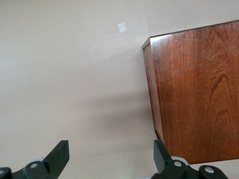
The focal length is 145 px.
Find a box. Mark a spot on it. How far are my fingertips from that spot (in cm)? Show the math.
Where the fingertips would meet: at (111, 145), depth ≈ 16.4 cm
Box: at (198, 96), depth ≈ 34.6 cm
Forward = object depth - fingertip depth = 34.6 - 16.4 = 18.2 cm
Right of the fingertips ≈ 19.7 cm
Down from the fingertips ≈ -4.9 cm
Straight-line distance = √(forward² + right² + down²) = √(18.2² + 19.7² + (-4.9)²) = 27.3 cm
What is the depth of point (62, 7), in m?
0.517
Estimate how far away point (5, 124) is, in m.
0.622
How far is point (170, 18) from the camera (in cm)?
50.6
